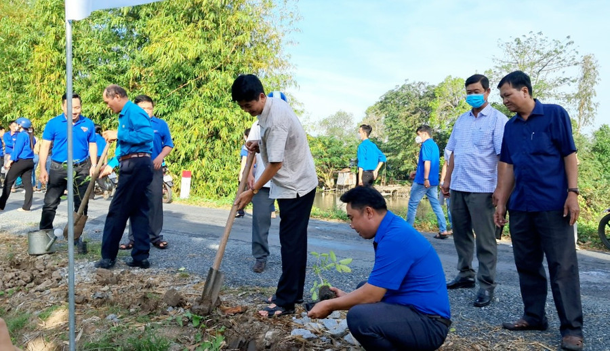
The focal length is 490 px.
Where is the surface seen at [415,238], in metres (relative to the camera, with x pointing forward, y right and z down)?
(2.83, 0.64, 0.36)

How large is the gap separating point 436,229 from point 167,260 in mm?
6415

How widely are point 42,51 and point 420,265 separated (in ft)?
61.1

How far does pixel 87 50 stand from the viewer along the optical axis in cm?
1712

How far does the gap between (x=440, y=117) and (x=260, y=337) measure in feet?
84.6

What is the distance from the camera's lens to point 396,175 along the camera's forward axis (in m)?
35.2

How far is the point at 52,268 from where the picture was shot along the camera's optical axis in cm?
530

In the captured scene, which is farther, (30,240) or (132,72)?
(132,72)

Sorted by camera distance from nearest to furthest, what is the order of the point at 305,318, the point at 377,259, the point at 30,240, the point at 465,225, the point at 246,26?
1. the point at 377,259
2. the point at 305,318
3. the point at 465,225
4. the point at 30,240
5. the point at 246,26

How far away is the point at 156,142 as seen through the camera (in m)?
6.45

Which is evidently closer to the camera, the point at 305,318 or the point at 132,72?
the point at 305,318

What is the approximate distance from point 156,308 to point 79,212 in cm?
202

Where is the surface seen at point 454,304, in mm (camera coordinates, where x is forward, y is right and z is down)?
(4305, 1317, 1135)

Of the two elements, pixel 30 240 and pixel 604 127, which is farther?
pixel 604 127

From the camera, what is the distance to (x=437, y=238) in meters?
8.85

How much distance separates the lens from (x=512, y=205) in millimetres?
3771

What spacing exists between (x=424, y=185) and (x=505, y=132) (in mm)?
4434

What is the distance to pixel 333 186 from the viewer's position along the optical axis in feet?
99.2

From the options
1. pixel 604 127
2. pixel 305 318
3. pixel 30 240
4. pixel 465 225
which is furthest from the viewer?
pixel 604 127

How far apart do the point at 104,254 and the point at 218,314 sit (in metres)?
2.18

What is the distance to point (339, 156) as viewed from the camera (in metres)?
31.7

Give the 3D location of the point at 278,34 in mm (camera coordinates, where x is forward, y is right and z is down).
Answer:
(17203, -943, -4966)

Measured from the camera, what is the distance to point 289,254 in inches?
153
